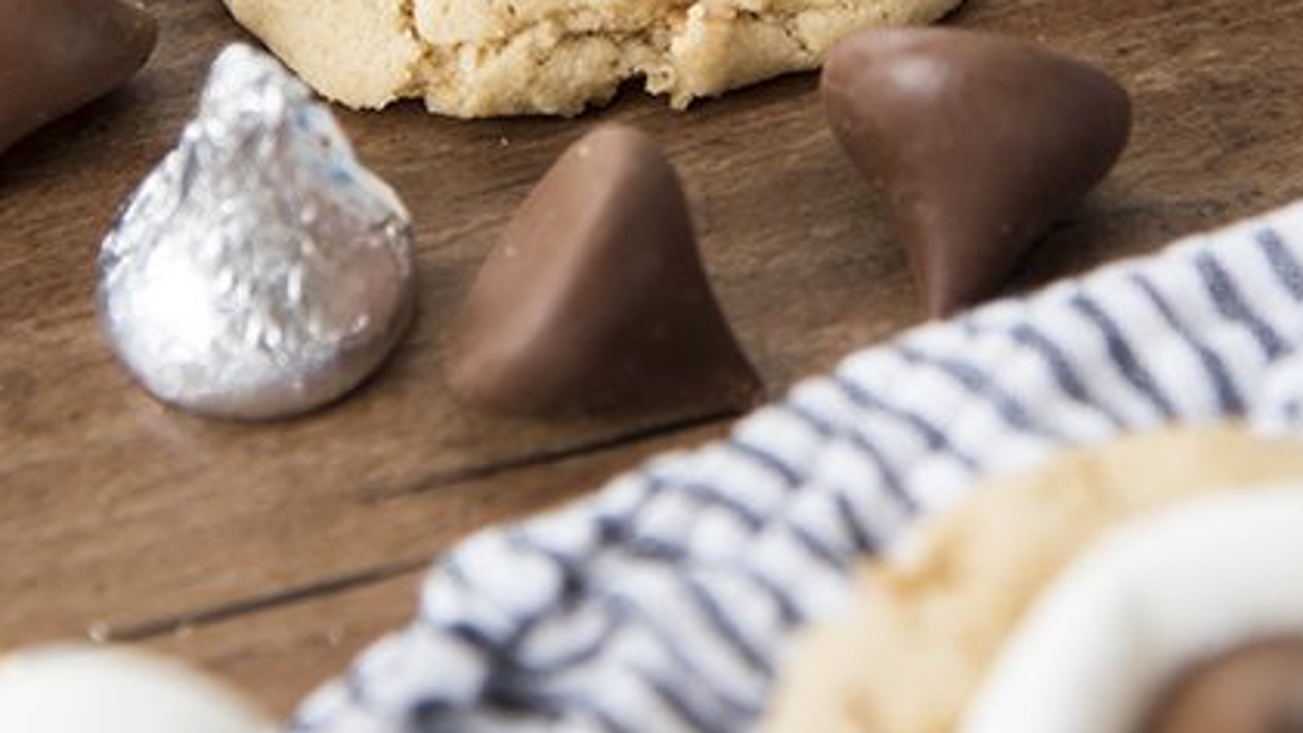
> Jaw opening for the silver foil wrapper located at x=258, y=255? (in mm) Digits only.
22
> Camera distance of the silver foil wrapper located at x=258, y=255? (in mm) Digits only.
349
